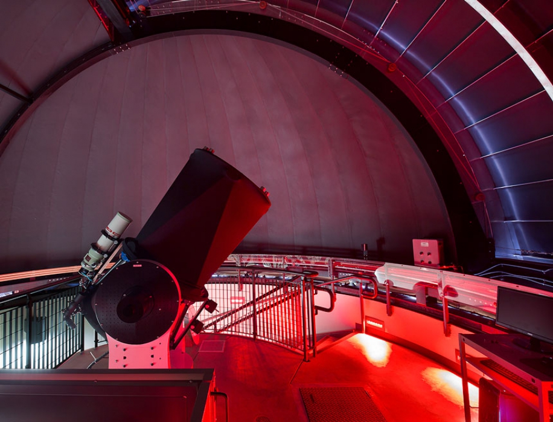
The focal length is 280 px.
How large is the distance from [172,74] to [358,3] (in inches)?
169

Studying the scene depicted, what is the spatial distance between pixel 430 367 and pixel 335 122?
192 inches

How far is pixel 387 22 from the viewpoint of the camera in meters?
4.67

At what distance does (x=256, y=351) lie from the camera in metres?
4.47

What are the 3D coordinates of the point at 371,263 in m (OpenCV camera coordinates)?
(1.87, 1.04, 5.51)

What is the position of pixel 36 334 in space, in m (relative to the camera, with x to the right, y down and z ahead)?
(-3.66, 1.88, 4.27)

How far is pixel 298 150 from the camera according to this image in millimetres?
6879

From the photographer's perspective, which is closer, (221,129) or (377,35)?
(377,35)

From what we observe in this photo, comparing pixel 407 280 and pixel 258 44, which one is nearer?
pixel 407 280

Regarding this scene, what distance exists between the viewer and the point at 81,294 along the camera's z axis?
2.32 metres

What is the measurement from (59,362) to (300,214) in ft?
17.8

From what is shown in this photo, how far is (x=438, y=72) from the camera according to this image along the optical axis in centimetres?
474

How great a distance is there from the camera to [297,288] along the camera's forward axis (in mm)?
5094

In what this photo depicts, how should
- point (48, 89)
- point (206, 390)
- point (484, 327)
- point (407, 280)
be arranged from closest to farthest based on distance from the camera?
point (206, 390) < point (484, 327) < point (407, 280) < point (48, 89)

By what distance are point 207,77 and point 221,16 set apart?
1.49 metres

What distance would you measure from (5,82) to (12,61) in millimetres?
468

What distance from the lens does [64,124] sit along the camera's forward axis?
665 centimetres

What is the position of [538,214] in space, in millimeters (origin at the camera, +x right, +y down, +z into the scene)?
(4045, 51, 4328)

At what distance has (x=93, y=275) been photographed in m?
2.61

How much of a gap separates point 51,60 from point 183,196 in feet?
19.9

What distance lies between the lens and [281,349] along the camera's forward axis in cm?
454

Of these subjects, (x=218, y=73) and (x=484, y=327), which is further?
(x=218, y=73)

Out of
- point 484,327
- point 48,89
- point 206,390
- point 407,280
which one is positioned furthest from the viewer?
point 48,89
